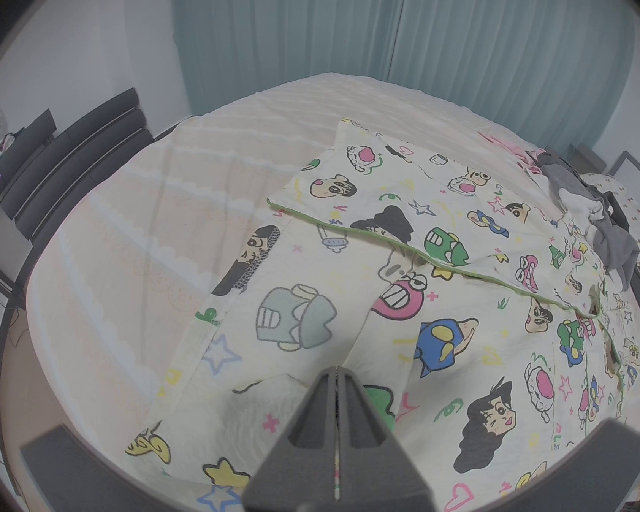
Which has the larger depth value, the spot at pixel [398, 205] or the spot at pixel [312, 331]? the spot at pixel [398, 205]
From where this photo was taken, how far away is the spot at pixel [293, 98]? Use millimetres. 442 mm
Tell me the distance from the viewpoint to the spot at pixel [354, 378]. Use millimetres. 73 mm
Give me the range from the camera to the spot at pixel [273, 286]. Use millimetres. 125 mm
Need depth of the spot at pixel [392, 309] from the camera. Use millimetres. 110 mm
